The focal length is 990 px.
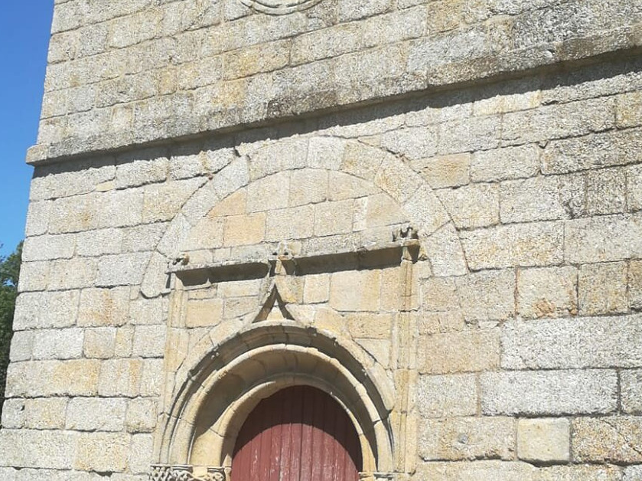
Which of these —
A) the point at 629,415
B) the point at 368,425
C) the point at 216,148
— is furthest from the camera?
the point at 216,148

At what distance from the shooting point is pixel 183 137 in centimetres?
646

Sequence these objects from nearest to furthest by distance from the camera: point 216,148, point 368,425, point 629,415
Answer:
point 629,415, point 368,425, point 216,148

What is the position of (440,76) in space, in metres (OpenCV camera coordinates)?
(0.66, -0.91, 5.50)

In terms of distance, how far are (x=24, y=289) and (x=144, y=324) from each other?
1.20 meters

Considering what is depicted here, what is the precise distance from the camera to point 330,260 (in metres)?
5.69

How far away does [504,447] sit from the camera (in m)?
4.85

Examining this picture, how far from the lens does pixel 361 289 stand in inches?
218

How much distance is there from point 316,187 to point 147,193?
4.39 ft

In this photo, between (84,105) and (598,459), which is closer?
(598,459)

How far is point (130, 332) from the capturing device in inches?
250

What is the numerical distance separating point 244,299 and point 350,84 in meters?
1.43

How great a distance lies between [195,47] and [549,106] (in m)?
2.58

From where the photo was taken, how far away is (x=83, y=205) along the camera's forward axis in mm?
6881

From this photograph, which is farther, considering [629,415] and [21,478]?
[21,478]

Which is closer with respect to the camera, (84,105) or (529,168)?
(529,168)

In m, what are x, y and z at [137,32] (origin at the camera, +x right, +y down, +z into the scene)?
(-1.29, -1.46, 6.94)

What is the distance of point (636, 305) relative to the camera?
4658mm

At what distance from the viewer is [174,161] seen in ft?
21.5

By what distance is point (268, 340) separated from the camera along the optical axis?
5819 mm

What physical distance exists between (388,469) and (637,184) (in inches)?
75.5

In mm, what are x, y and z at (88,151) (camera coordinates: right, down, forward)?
(-1618, -620, 6880)

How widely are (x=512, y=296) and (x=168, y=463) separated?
7.60 feet
